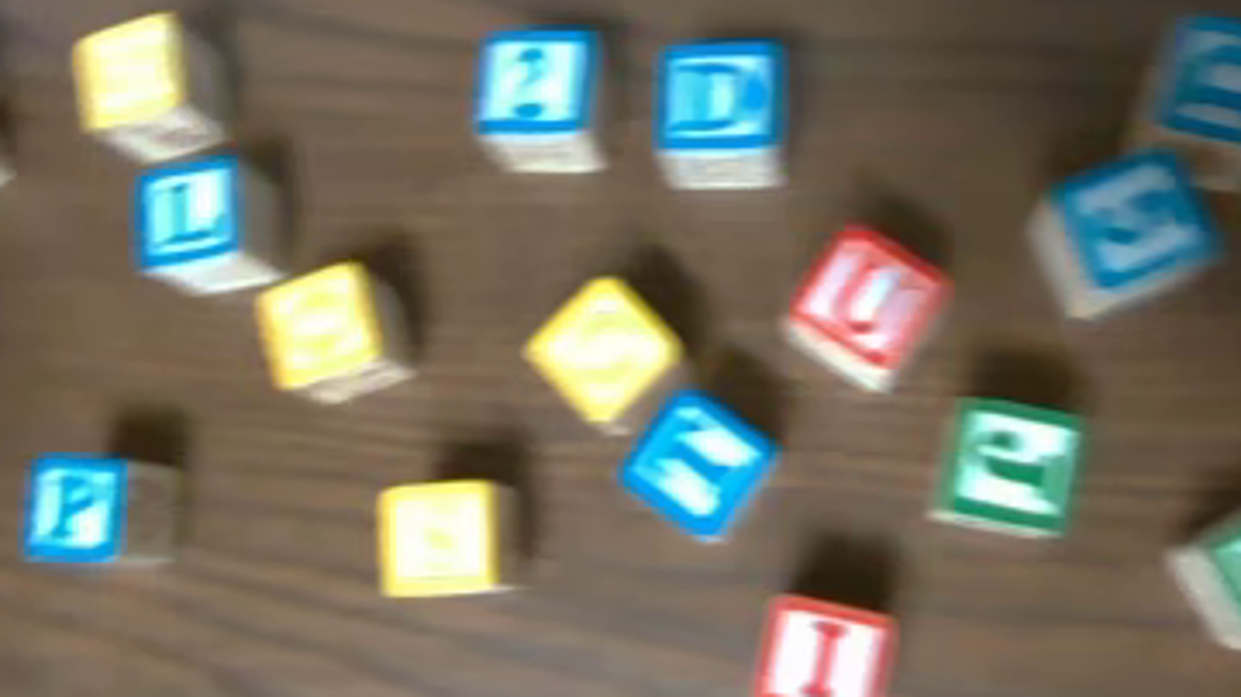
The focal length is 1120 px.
In the picture, if the block @ x=1125, y=243 slid a little to the right, would the sideways gap between the block @ x=1125, y=243 and the yellow-topped cube @ x=604, y=350 widen?

yes

Is a rightward move in the image the correct choice for getting from the yellow-topped cube @ x=604, y=350 to the block @ x=1125, y=243?

yes

